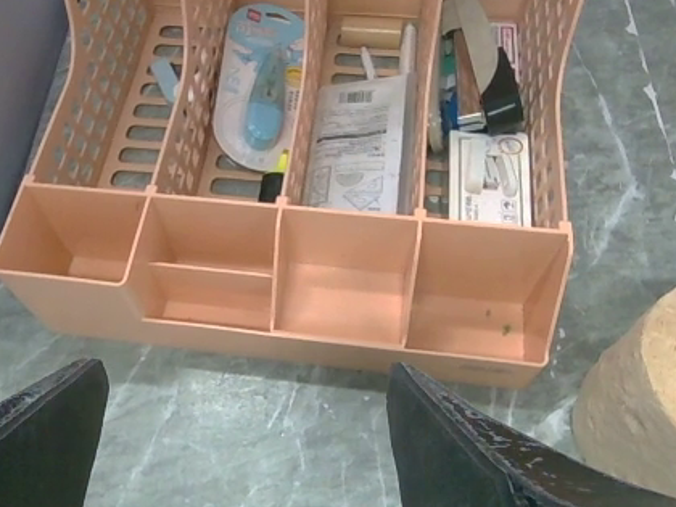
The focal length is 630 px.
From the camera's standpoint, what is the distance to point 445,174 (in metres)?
0.452

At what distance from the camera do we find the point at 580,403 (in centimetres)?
38.6

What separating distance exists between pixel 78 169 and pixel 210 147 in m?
0.104

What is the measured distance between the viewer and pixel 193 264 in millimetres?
429

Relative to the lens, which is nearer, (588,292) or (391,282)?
(391,282)

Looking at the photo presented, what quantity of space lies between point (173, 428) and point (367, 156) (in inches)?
9.30

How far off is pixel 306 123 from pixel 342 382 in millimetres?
188

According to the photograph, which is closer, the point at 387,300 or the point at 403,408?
the point at 403,408

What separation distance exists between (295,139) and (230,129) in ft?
0.293

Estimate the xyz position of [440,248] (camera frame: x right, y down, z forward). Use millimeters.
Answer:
(60, -2, 387)

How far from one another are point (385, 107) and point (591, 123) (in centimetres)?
16.5

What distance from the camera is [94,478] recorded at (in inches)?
14.49

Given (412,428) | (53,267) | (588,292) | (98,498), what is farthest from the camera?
(588,292)

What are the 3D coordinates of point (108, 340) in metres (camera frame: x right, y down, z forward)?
(-0.157, 0.059, 0.416)

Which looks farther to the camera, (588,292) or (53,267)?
(588,292)

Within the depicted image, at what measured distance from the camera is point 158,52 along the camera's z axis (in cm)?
55.0

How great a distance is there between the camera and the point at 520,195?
436 mm

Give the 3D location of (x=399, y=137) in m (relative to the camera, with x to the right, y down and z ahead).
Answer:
(0.044, -0.084, 0.473)

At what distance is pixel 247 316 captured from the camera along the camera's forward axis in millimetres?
413

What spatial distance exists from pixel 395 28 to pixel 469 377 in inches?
12.05

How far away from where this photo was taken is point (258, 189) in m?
0.478

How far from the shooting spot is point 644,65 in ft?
1.830

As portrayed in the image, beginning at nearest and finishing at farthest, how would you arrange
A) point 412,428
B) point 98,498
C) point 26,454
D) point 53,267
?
point 26,454
point 412,428
point 98,498
point 53,267
